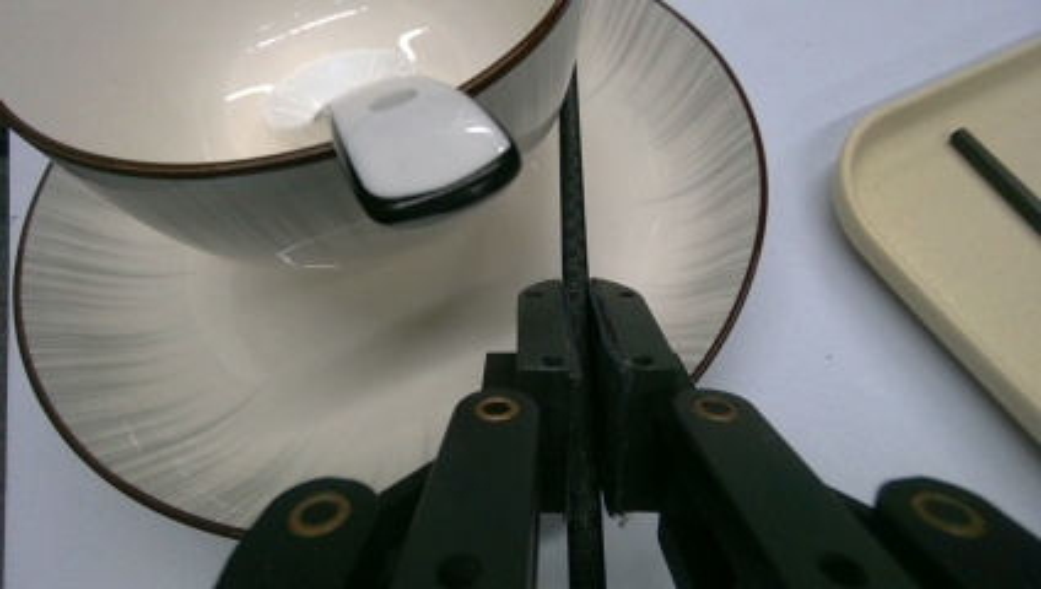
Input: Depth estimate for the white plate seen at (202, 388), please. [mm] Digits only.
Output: 128
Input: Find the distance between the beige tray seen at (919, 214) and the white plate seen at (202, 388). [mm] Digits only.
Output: 194
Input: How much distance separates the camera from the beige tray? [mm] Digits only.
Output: 147
